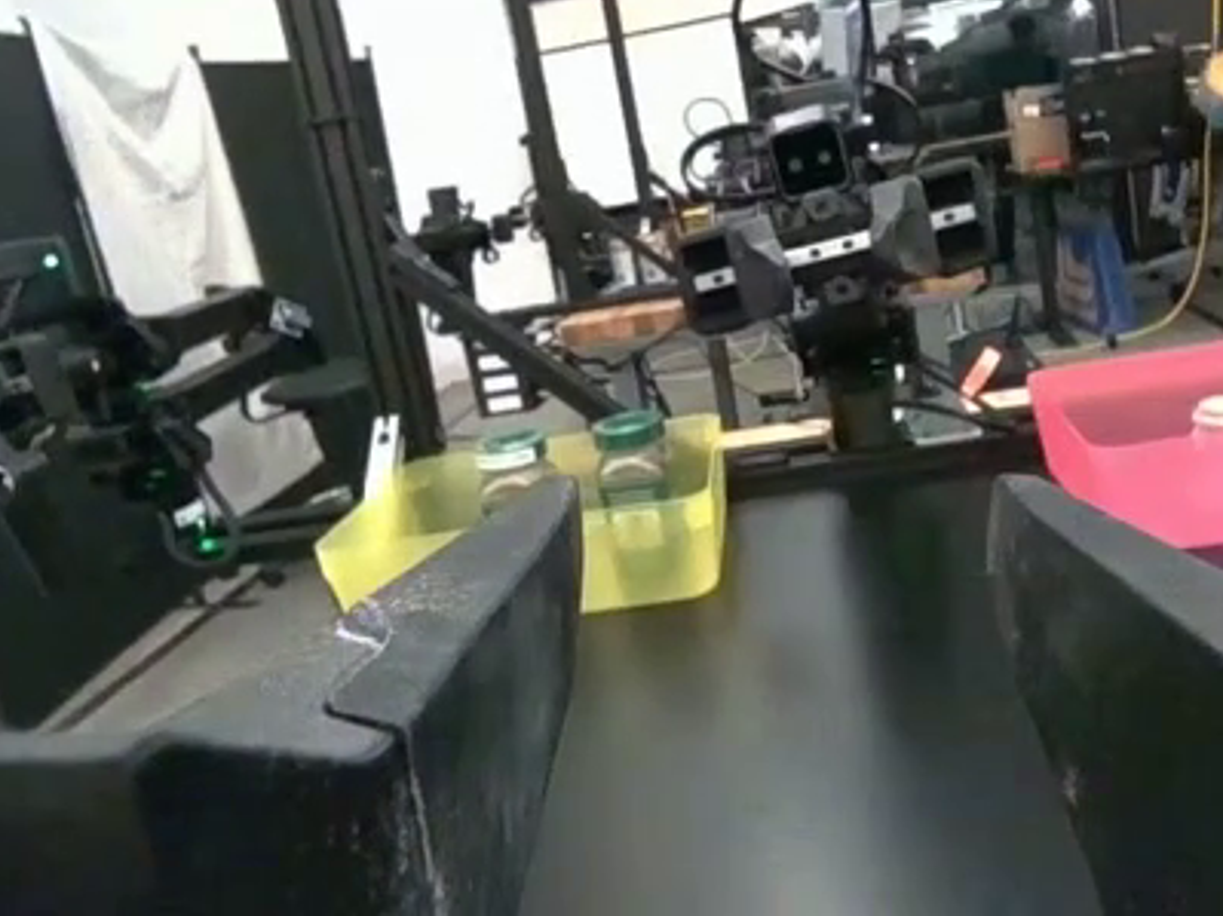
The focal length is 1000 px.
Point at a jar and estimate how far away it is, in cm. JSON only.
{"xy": [629, 436], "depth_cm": 61.4}
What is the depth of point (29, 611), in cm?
253.5
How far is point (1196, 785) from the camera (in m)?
0.070
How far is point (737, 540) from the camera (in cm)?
69.1
